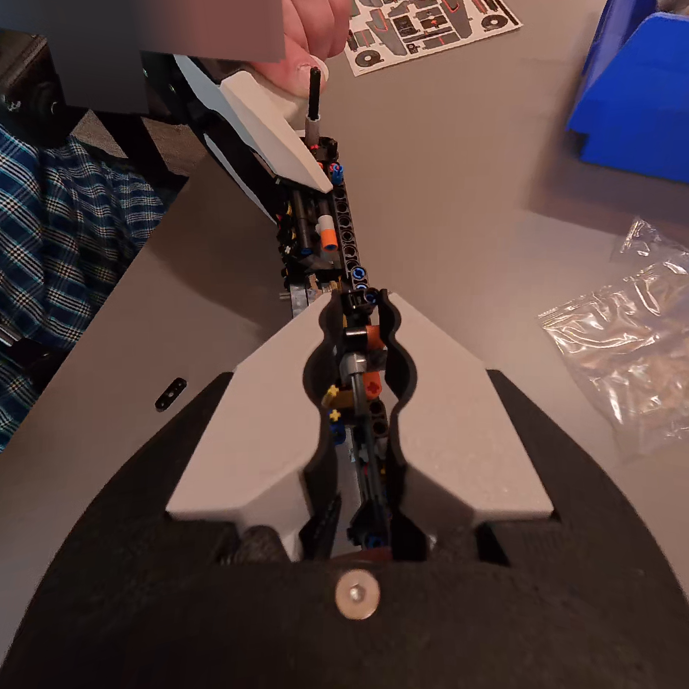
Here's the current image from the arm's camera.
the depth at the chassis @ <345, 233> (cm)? about 17.8 centimetres
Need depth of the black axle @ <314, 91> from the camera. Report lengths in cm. about 17.4 centimetres
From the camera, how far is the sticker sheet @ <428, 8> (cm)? about 36.4 centimetres
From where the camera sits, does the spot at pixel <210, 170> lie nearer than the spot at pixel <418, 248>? nope
